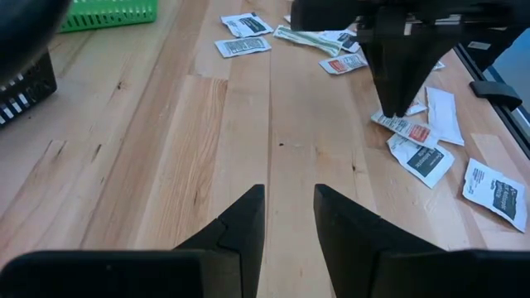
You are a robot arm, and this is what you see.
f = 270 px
(1) distance from fingertips to the red-printed packet near 407,128?
A) 2.1 inches
B) 8.7 inches
C) 4.3 inches
Solution: B
